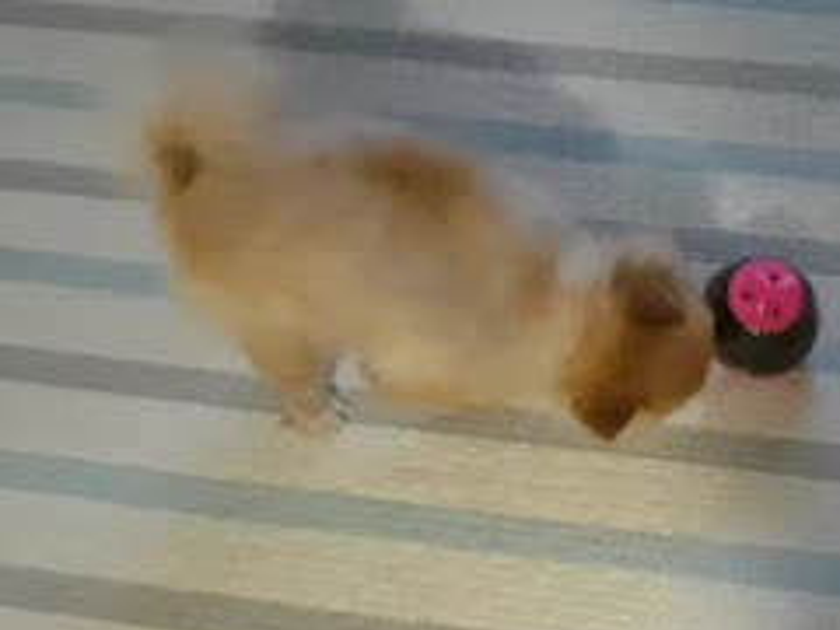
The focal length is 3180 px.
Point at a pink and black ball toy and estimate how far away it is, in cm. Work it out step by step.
Pixel: (761, 316)
Edges: (743, 260), (782, 372)
Span in the image = sqrt((782 - 743)**2 + (372 - 260)**2) = 119 px
Real span ~ 8.0 cm
Distance = focal length * real span / span in the image = 3180 * 8.0 / 119 = 213.8 cm
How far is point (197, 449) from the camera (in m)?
2.199
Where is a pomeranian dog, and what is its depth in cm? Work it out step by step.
Pixel: (407, 274)
Edges: (141, 169), (701, 379)
Span in the image = sqrt((701 - 141)**2 + (379 - 169)**2) = 598 px
Real span ~ 38.0 cm
Distance = focal length * real span / span in the image = 3180 * 38.0 / 598 = 202.1 cm
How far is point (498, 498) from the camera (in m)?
2.164
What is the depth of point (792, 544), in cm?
213.4
